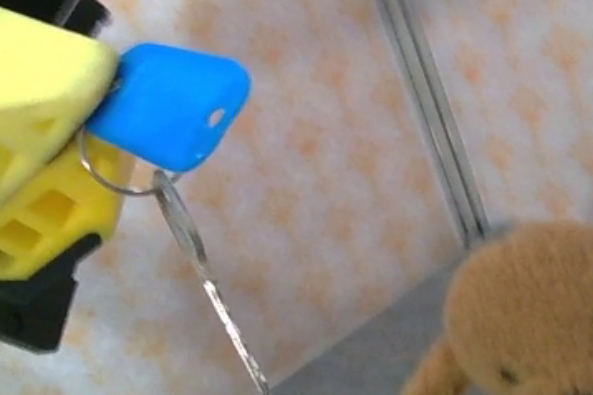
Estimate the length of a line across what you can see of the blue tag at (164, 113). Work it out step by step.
Real size ~ 2.2 cm
Edges: (143, 158), (195, 52)
Apparent size = sqrt((195 - 143)**2 + (158 - 52)**2) = 118 px
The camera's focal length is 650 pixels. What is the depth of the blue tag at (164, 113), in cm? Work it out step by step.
Distance = focal length * real size / apparent size = 650 * 2.2 / 118 = 12.1 cm
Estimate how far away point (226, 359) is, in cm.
80.4
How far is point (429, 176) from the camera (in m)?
0.916
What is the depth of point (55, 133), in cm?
13.1
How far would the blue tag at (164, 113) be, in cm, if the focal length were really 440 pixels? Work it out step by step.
Distance = focal length * real size / apparent size = 440 * 2.2 / 118 = 8.2 cm
